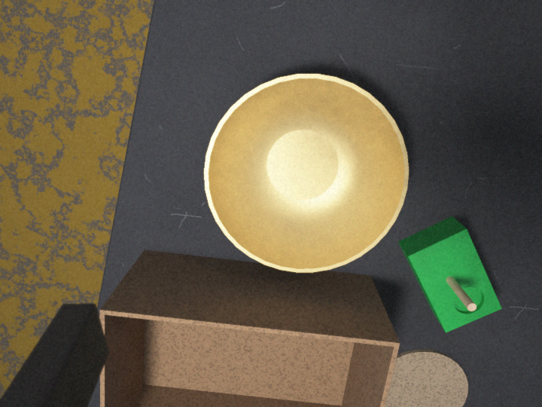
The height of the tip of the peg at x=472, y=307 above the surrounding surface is 44 mm.
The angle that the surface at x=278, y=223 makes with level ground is 46°.
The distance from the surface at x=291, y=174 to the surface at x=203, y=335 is 179 mm.
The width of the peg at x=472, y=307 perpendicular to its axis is 7 mm.
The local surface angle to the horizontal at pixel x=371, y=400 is 90°.
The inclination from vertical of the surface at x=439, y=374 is 90°.
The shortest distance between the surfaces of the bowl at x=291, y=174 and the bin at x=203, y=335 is 20 mm.
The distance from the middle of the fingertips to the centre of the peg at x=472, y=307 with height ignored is 173 mm.
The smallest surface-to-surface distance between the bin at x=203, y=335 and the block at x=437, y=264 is 36 mm.
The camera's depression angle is 73°.
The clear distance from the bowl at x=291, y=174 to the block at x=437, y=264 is 41 mm.
